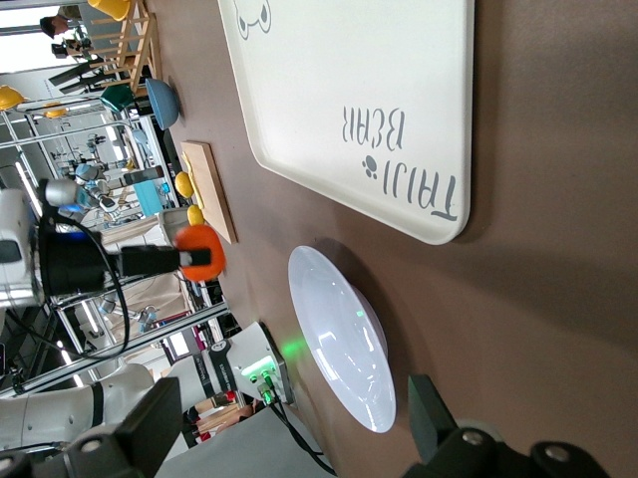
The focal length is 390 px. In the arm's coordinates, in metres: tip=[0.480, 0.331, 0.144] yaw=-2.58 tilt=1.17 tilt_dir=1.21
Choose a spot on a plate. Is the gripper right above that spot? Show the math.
Plate: pixel (340, 324)
Where the gripper would land: (523, 267)
Error right in the image ≈ -0.163 m
Error up in the image ≈ -0.232 m
Image right, in the arm's axes = (cos(yaw), sin(yaw)) = (cos(-2.58), sin(-2.58)) = (-0.846, -0.533)
Image up, in the arm's axes = (-sin(yaw), cos(yaw)) = (0.533, -0.846)
Move = error right × image right + error up × image up = -0.163 × (-0.846, -0.533) + (-0.232) × (0.533, -0.846) = (0.014, 0.283) m
Target = tip + move = (0.480, 0.331) + (0.014, 0.283) = (0.494, 0.614) m
Distance to move = √(0.014² + 0.283²) = 0.283 m
Lined up (within 0.02 m)? 0.283 ≥ 0.02, so no
